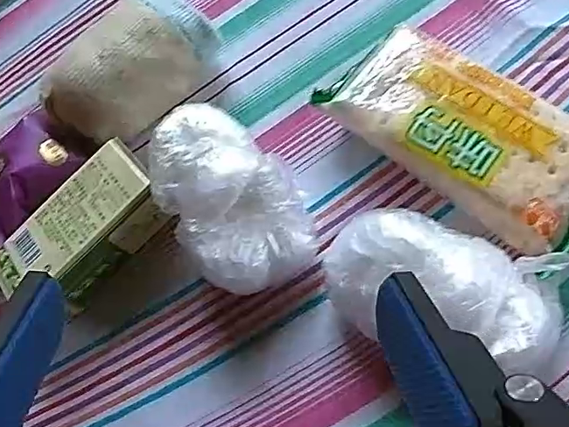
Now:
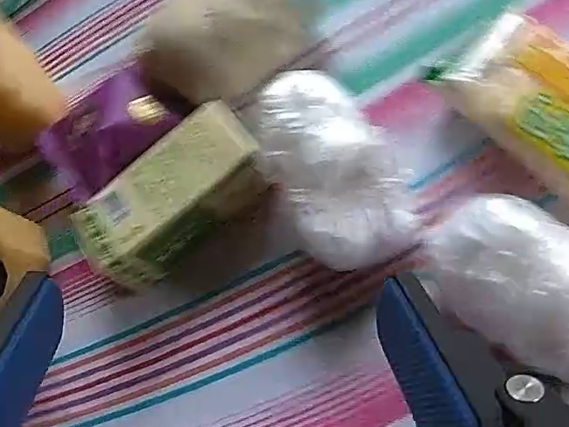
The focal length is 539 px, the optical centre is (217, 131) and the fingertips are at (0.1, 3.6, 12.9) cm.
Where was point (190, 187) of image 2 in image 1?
[96, 223]
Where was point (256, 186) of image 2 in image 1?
[157, 219]
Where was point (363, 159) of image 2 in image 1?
[255, 185]
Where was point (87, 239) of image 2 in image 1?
[6, 280]
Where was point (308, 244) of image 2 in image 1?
[209, 271]
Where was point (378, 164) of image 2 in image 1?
[270, 189]
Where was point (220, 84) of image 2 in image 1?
[118, 123]
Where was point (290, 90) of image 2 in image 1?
[181, 124]
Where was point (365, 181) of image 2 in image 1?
[259, 206]
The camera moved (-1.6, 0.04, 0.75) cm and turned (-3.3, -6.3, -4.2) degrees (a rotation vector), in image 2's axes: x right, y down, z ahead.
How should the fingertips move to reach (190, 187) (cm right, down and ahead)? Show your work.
In image 1: (96, 223)
Lens distortion: too large to triangulate
Depth by eye ≈ 18.7 cm
Right of the camera = (x − centre x) × depth / focal length = (190 − 217) × 18.7 / 539 = -0.9 cm
Down from the camera = (y − centre y) × depth / focal length = (187 − 131) × 18.7 / 539 = 1.9 cm
From the fingertips = (right, down, depth) − fingertips = (-0.9, 1.9, 18.7) − (0.1, 3.6, 12.9) = (-1.0, -1.7, 5.8) cm
If I closed now, would that point be between the fingertips? no
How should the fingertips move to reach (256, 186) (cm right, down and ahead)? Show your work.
In image 1: (157, 219)
Lens distortion: small
With the camera's turn undone = (157, 219) rotated by (3.3, 6.3, 4.2) degrees = (212, 185)
Disparity in x = 212 − 256 = -44 px
Pixels from centre = 212 − 217 = -5 px
Depth = (focal length × move right − pixels from centre × move ahead) / disparity = (539 × (-1.6) − (-5) × 0.75) / (-44) = (-862.4 − (-3.75)) / (-44) = -858.65 / (-44) = 19.5 cm
Right of the camera = (x − centre x) × depth / focal length = (256 − 217) × 19.5 / 539 = 1.4 cm
Down from the camera = (y − centre y) × depth / focal length = (186 − 131) × 19.5 / 539 = 2.0 cm
From the fingertips = (right, down, depth) − fingertips = (1.4, 2.0, 19.5) − (0.1, 3.6, 12.9) = (1.3, -1.6, 6.6) cm
If I closed now, would that point be between the fingertips? no
